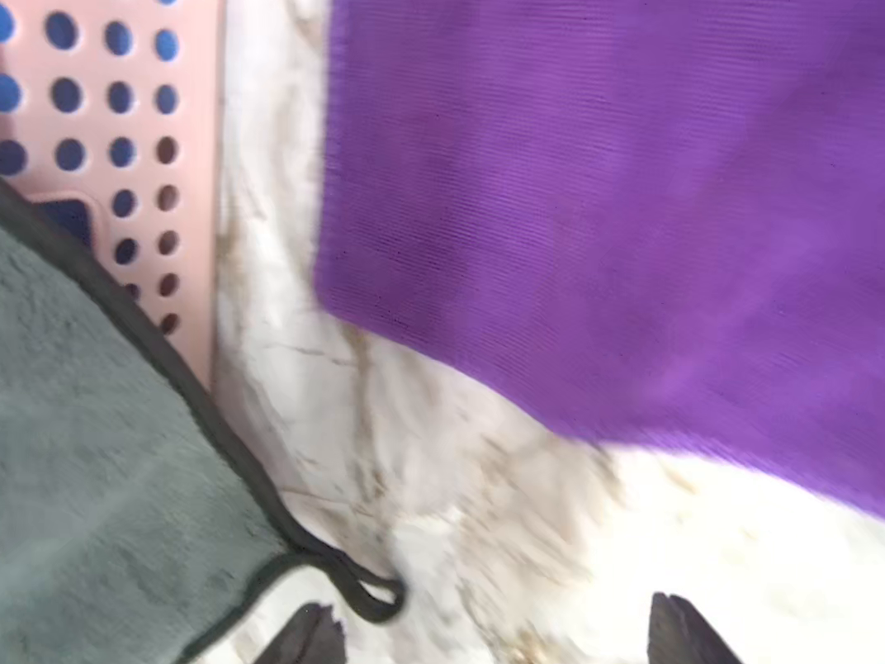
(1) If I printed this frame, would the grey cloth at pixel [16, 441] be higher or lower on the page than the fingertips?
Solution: In the frame, the grey cloth at pixel [16, 441] appears higher than the fingertips.
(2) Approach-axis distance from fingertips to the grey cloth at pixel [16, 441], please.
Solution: It's 51 mm.
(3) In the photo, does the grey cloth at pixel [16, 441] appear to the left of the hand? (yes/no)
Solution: yes
